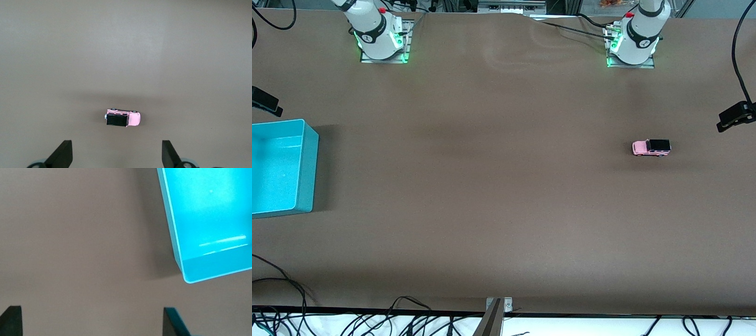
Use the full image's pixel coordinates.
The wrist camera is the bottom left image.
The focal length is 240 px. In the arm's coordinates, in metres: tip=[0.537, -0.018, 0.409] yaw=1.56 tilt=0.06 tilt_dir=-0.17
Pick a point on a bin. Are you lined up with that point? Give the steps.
Bin: pixel (233, 265)
Going straight down, the gripper lands at: (105, 219)
Error right in the image ~ 0.270 m
Error up in the image ~ -0.089 m
Image right, in the arm's axes = (cos(yaw), sin(yaw)) = (cos(1.56), sin(1.56)) = (0.011, 1.000)
Image up, in the arm's axes = (-sin(yaw), cos(yaw)) = (-1.000, 0.011)
Move = error right * image right + error up * image up = 0.270 * (0.011, 1.000) + (-0.089) * (-1.000, 0.011) = (0.092, 0.269) m
New position = tip + move = (0.537, -0.018) + (0.092, 0.269) = (0.629, 0.251) m
Length of the move = sqrt(0.092**2 + 0.269**2) = 0.284 m
Lined up (within 0.02 m)? 0.284 >= 0.02, so no
